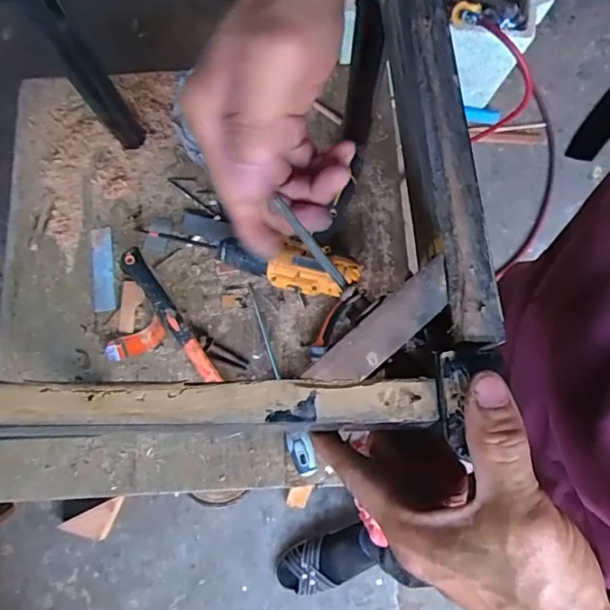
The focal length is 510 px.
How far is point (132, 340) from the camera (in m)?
0.677
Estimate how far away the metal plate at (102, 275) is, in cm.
71.8
